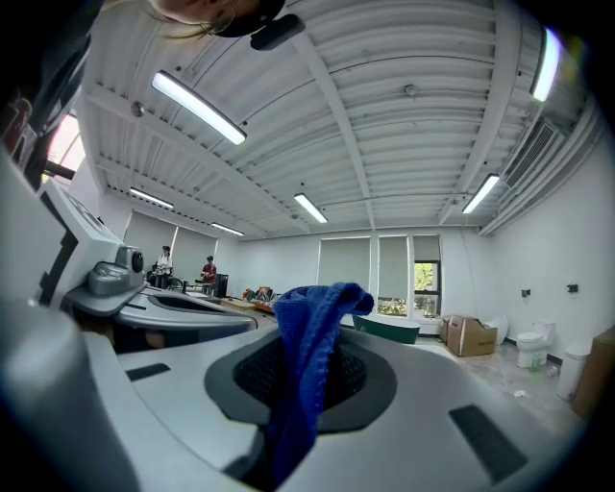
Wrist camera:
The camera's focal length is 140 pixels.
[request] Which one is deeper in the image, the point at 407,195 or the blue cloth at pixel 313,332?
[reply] The point at 407,195
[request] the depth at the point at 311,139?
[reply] Approximately 1.64 m
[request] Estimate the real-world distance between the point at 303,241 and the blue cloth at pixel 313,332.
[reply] Approximately 4.59 m
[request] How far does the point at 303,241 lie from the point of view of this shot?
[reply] Approximately 4.64 m
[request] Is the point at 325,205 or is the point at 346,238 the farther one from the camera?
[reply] The point at 346,238
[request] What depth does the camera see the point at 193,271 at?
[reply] Approximately 4.40 m
